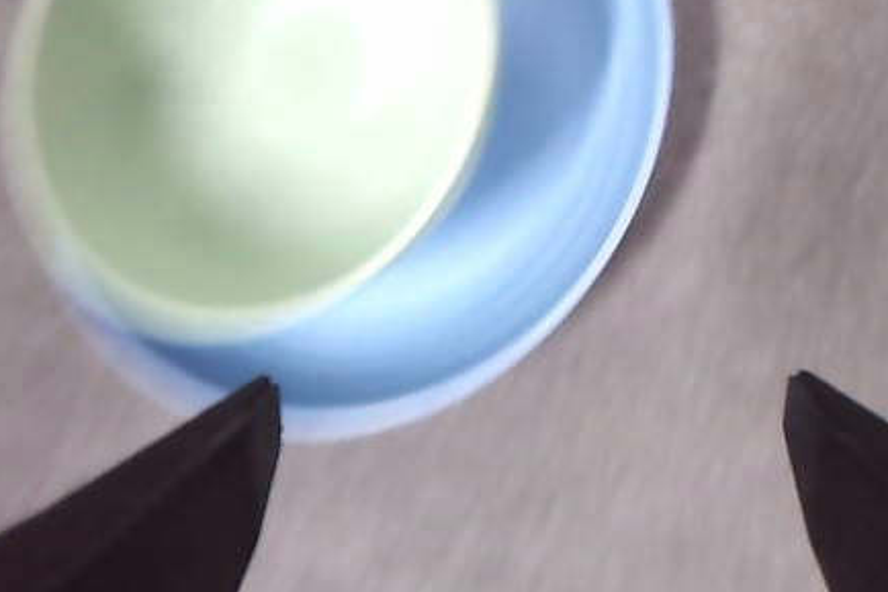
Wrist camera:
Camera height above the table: 26.7 cm
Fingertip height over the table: 14.4 cm
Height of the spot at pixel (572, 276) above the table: 1.9 cm
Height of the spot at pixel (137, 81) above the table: 2.9 cm
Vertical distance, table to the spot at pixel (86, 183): 4.4 cm
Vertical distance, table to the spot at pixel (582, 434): 0.0 cm
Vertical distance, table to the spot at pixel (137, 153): 3.0 cm
